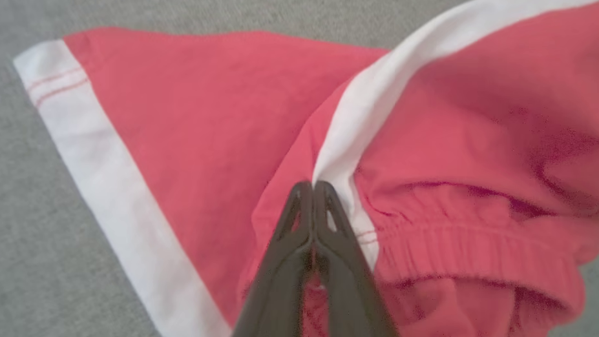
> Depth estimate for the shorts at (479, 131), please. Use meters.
approximately 0.103 meters
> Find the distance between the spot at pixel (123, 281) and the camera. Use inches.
approximately 4.2 inches
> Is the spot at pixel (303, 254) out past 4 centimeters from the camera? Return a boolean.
true
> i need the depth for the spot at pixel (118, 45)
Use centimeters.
approximately 10.9 centimeters
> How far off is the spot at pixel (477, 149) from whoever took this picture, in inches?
approximately 4.1 inches
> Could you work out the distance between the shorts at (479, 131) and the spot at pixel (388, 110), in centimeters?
approximately 3.2 centimeters
